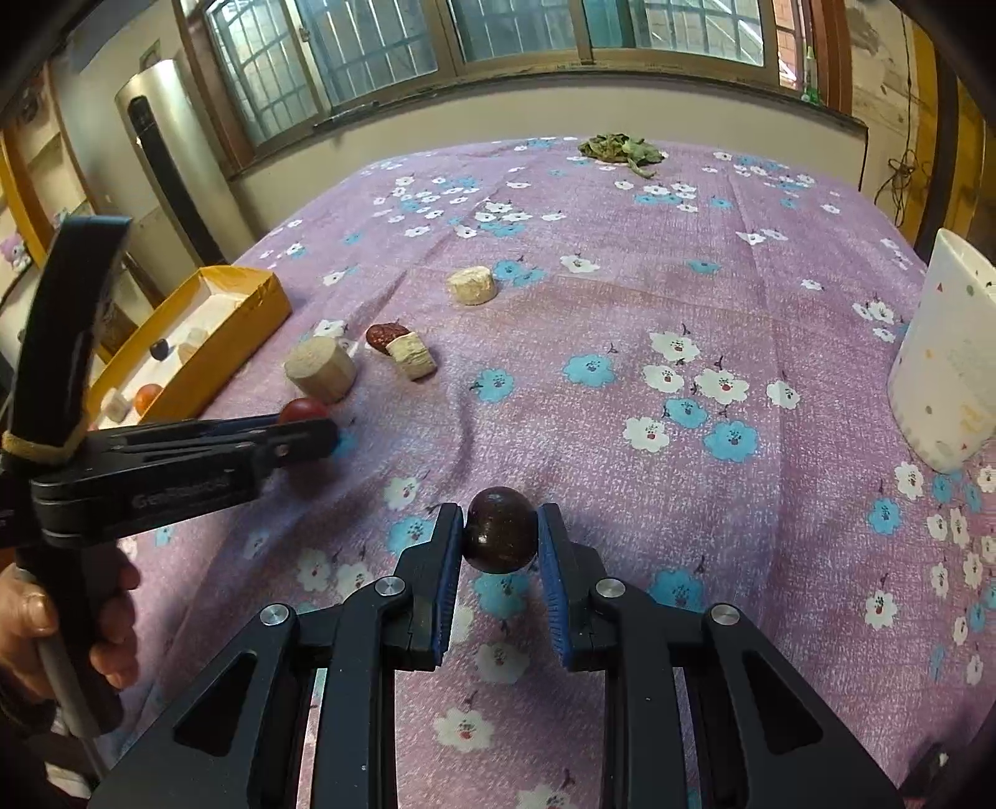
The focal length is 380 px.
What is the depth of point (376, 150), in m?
1.18
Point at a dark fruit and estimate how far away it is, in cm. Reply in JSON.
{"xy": [499, 534], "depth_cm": 10.9}
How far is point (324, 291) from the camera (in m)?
0.30
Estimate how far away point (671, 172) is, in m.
0.34
